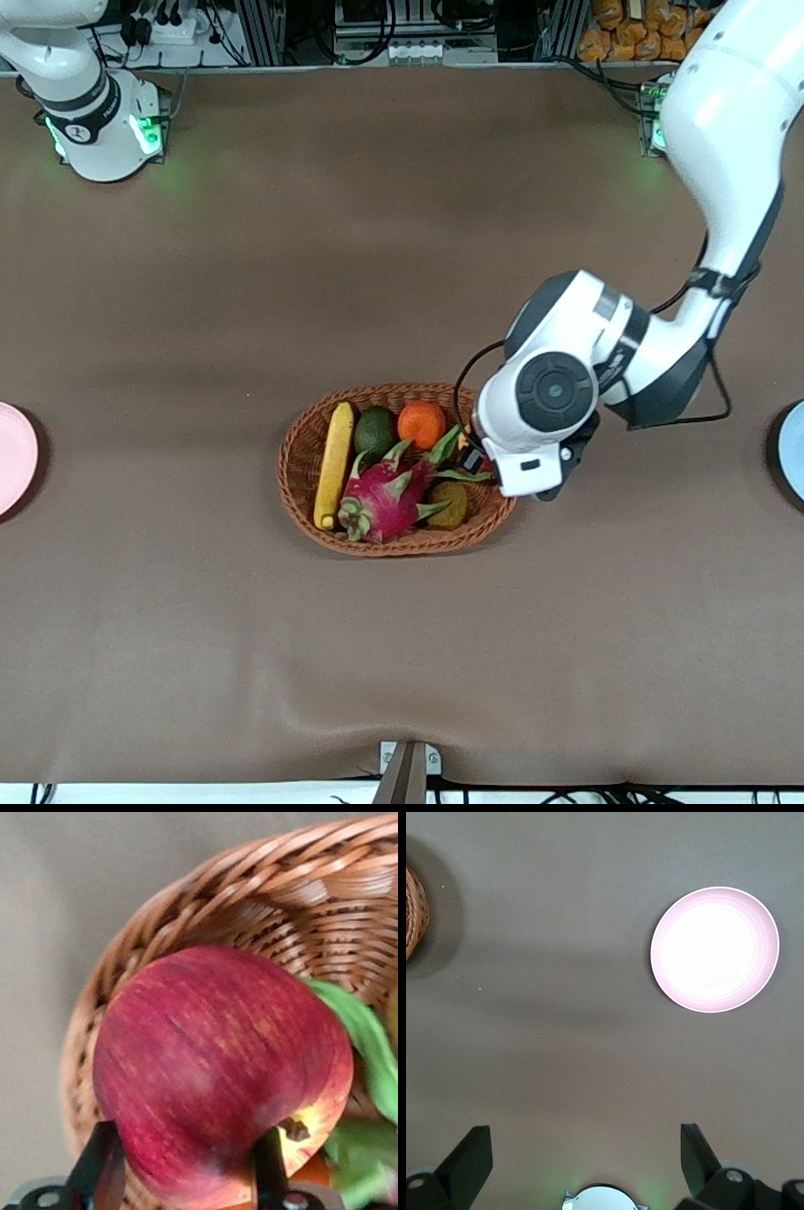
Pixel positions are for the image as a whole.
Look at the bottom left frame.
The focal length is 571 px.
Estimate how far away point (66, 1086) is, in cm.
22.2
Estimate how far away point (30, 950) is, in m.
0.278
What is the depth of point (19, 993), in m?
0.287
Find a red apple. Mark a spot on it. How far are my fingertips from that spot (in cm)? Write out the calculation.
Where the fingertips would meet: at (186, 1179), depth ≈ 16.4 cm
Red apple: at (218, 1059), depth ≈ 13.7 cm
Ahead = object depth - fingertip depth = 13.7 - 16.4 = -2.7 cm
Right of the fingertips ≈ 0.9 cm
Down from the fingertips ≈ -3.9 cm
Total distance = sqrt(ahead^2 + right^2 + down^2) = sqrt((-2.7)^2 + 0.9^2 + (-3.9)^2) = 4.8 cm
